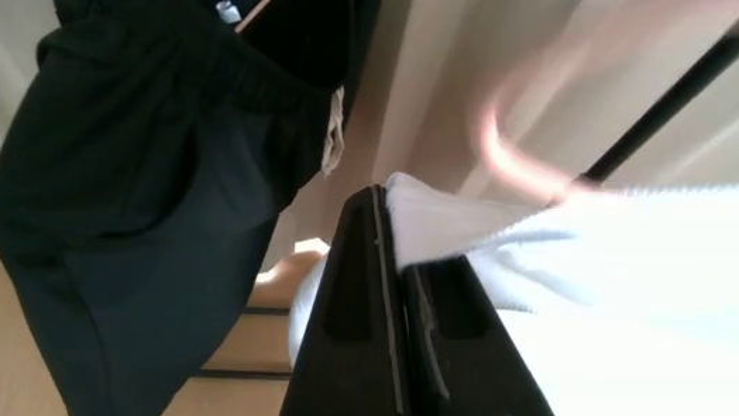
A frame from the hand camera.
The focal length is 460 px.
viewer distance to the point at (48,272) (mm): 258
nearest pick (the point at (105,57), the point at (291,145)): point at (105,57)
the point at (68,107) camera distance (mm): 218
the point at (113,98) observed depth (mm): 230
range delta the point at (388,71) minus the point at (167,213) (mm): 388
dist the point at (105,57) to the point at (388,71) (mm): 484
